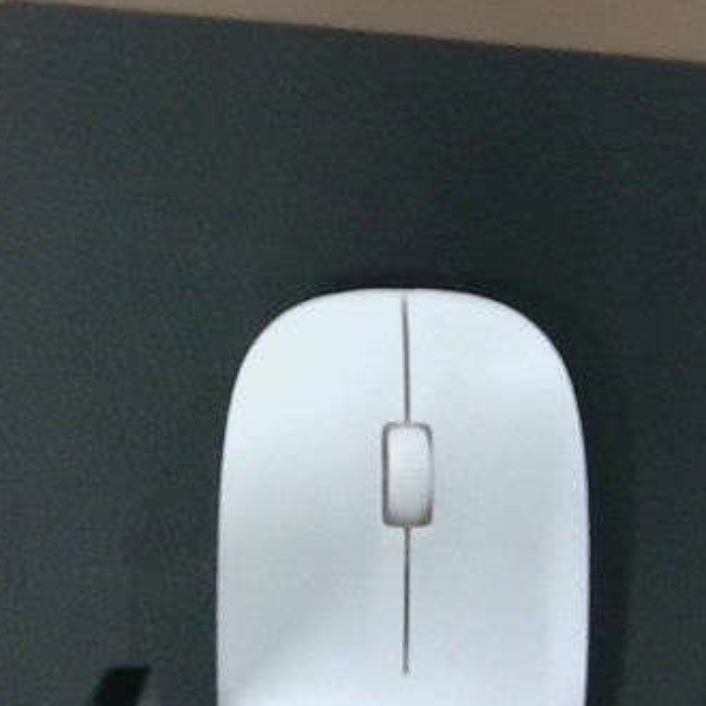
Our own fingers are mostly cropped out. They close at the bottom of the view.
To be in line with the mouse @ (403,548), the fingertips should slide 0.4 cm left.
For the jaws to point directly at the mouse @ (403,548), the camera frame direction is up.
